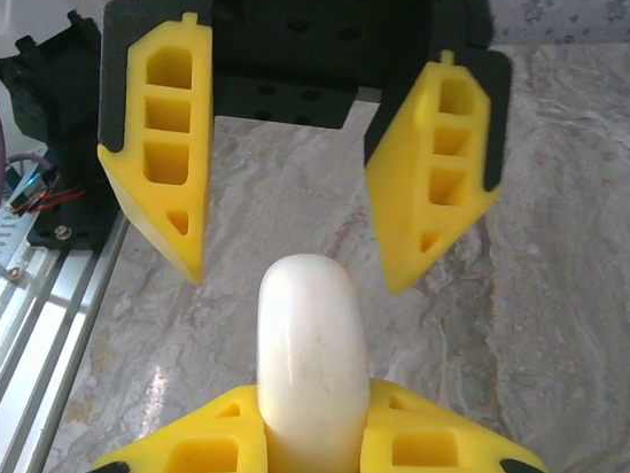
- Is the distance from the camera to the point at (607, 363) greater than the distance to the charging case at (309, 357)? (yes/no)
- Yes.
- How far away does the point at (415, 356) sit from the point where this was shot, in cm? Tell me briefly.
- Depth: 32.7 centimeters.
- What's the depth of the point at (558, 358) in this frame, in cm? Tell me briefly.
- It's 32.5 centimeters away.
